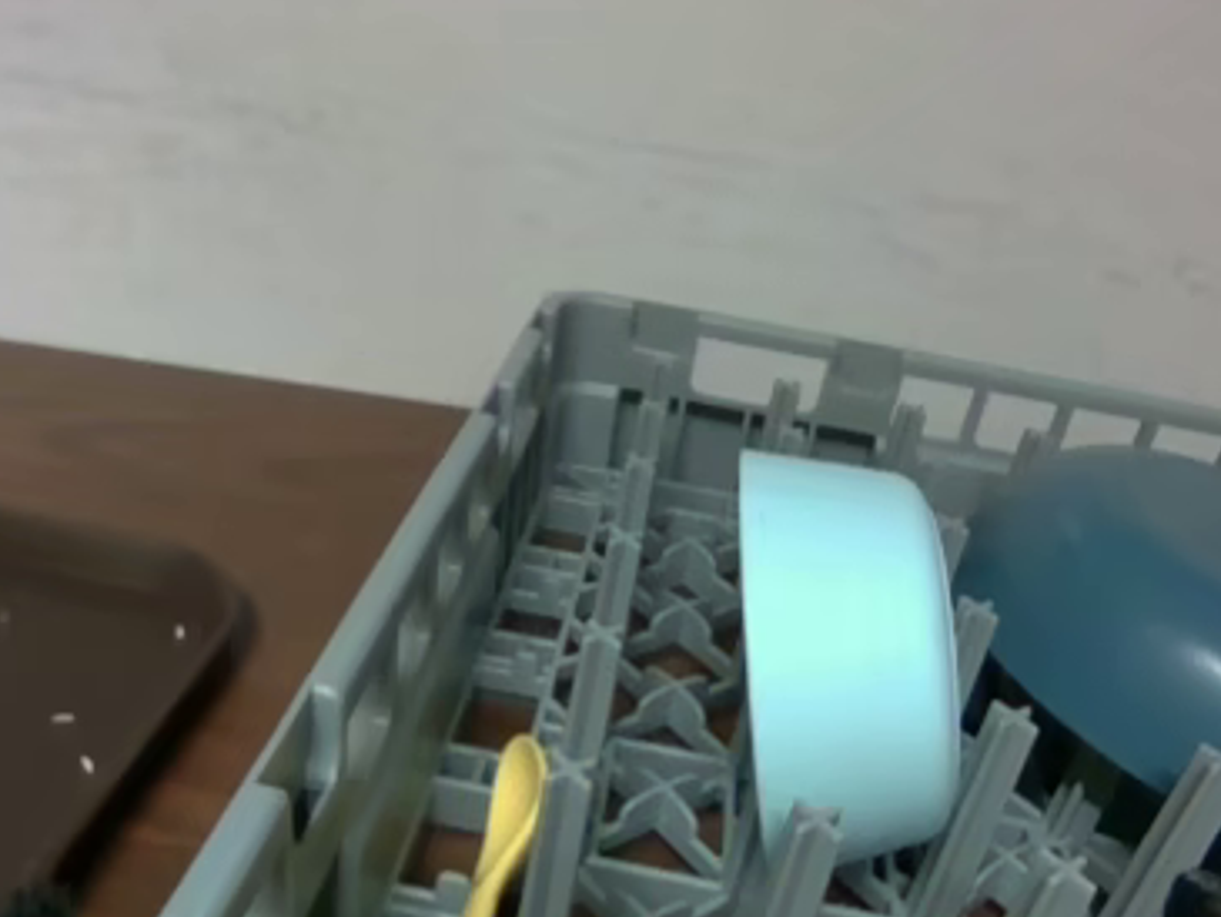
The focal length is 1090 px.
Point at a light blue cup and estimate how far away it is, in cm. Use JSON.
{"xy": [854, 701], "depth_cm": 25.0}
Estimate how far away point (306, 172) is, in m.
0.557
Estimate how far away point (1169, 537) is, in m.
0.341
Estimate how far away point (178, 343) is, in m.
0.604
